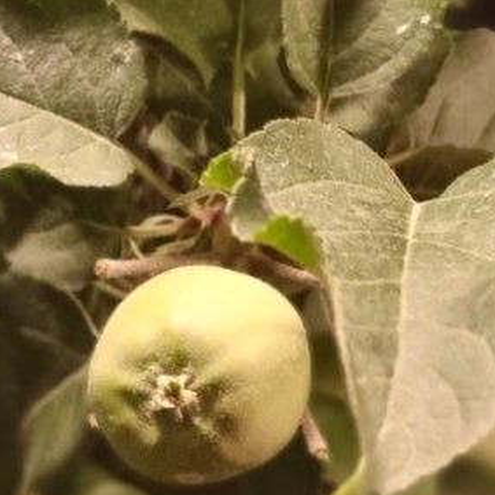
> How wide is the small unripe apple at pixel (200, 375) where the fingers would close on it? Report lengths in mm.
39 mm.
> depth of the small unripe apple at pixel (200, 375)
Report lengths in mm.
432 mm.
